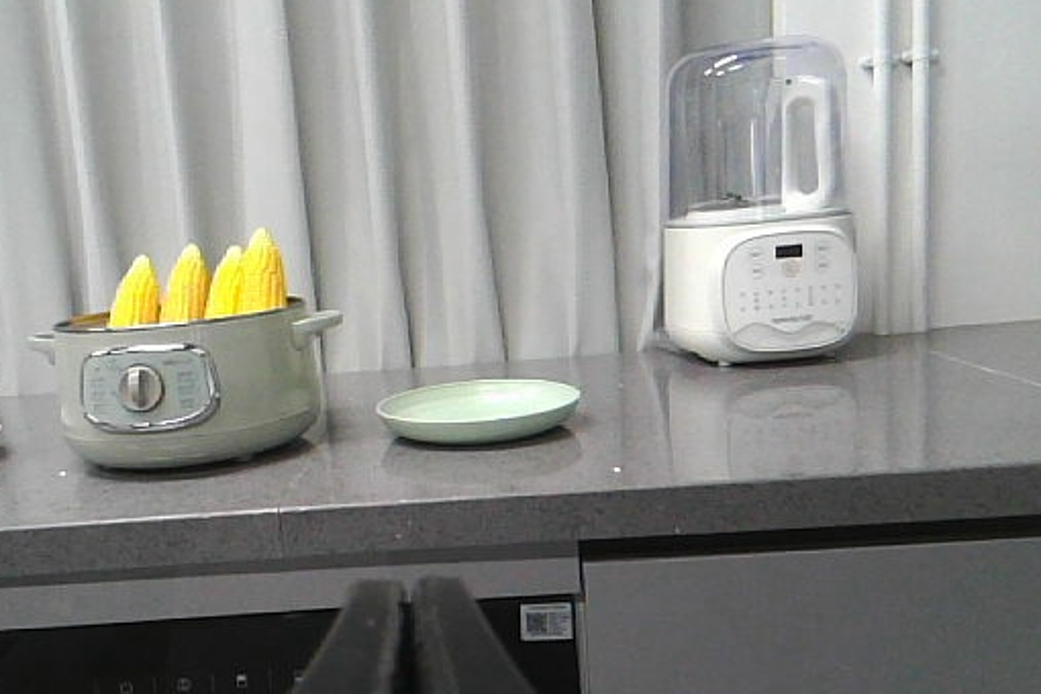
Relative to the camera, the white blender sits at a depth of 117.5 centimetres.
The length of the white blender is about 36.2 centimetres.
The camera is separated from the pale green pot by 86.6 centimetres.
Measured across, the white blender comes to 22.5 centimetres.
